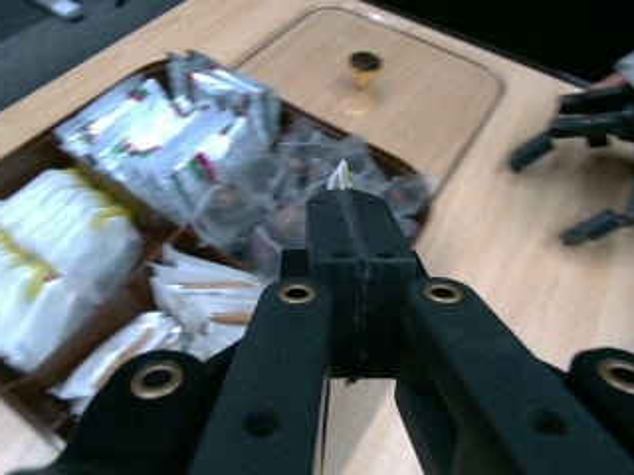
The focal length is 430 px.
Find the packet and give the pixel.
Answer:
[341,177]

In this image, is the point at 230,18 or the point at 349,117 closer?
the point at 349,117

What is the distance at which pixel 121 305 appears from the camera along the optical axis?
25.0cm

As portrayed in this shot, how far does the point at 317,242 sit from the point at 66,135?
0.929 feet

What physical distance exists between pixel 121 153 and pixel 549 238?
336 mm

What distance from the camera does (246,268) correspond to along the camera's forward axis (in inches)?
10.01

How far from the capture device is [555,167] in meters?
0.399

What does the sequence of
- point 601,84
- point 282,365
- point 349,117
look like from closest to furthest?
1. point 282,365
2. point 601,84
3. point 349,117

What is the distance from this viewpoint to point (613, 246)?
1.160ft

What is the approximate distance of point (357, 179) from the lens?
292mm

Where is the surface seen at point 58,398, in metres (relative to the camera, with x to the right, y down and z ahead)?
(-0.144, 0.090, 0.235)

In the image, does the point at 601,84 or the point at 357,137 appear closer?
the point at 357,137

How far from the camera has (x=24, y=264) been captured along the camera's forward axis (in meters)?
0.269

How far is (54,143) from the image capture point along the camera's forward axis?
11.82 inches

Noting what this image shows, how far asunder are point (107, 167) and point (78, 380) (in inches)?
5.59

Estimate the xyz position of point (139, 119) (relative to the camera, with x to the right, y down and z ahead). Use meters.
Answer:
(-0.132, -0.088, 0.315)

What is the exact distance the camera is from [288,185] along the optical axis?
0.293 meters

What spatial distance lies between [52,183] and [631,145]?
514 millimetres
